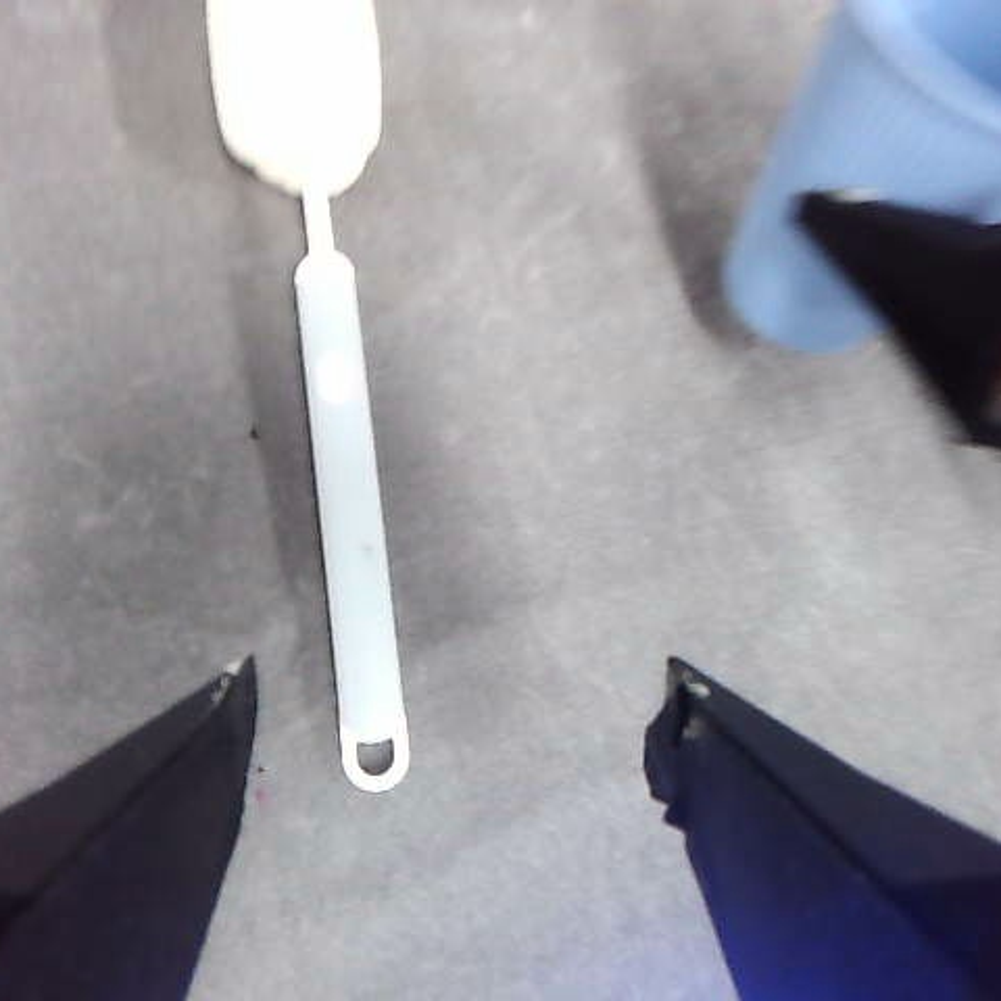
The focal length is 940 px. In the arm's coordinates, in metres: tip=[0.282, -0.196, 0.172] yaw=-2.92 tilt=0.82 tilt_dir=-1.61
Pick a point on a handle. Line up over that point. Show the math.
Handle: pixel (372, 718)
Going straight down, the gripper lands at: (316, 839)
Gap right in the image ≈ 0.014 m
Gap up in the image ≈ 0.033 m
Image right, in the arm's axes = (cos(yaw), sin(yaw)) = (cos(-2.92), sin(-2.92)) = (-0.976, -0.220)
Image up, in the arm's axes = (-sin(yaw), cos(yaw)) = (0.220, -0.976)
Move = gap right × image right + gap up × image up = 0.014 × (-0.976, -0.220) + 0.033 × (0.220, -0.976) = (-0.006, -0.035) m
Goal = tip + move = (0.282, -0.196) + (-0.006, -0.035) = (0.276, -0.231) m
Length of the move = √((-0.006)² + (-0.035)²) = 0.036 m
Already lined up (within 0.02 m)? 0.036 ≥ 0.02, so no
